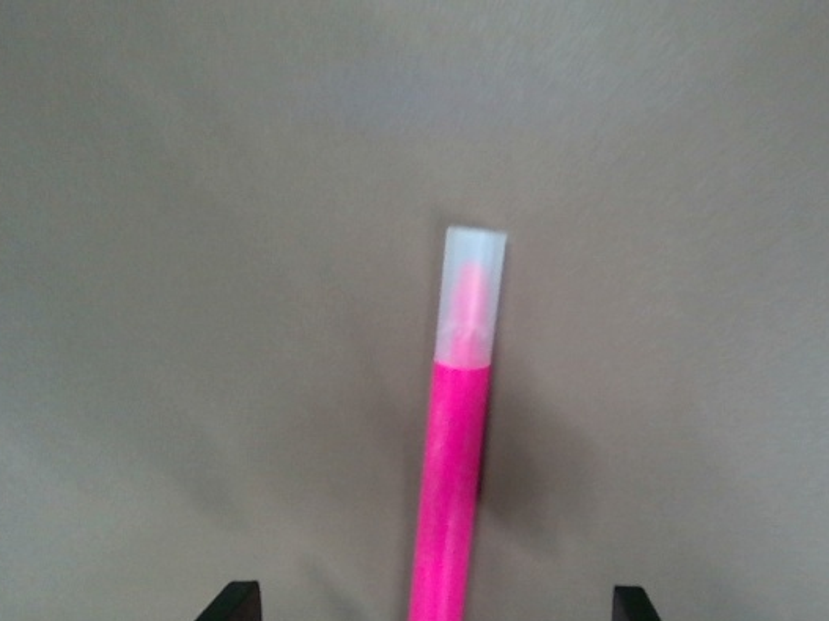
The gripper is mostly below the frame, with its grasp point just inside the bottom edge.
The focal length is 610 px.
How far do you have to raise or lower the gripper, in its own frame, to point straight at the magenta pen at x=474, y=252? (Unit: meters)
The gripper should go 0.093m up.
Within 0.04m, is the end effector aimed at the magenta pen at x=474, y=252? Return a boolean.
false
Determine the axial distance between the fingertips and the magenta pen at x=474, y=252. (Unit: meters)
About 0.007m along the axis.
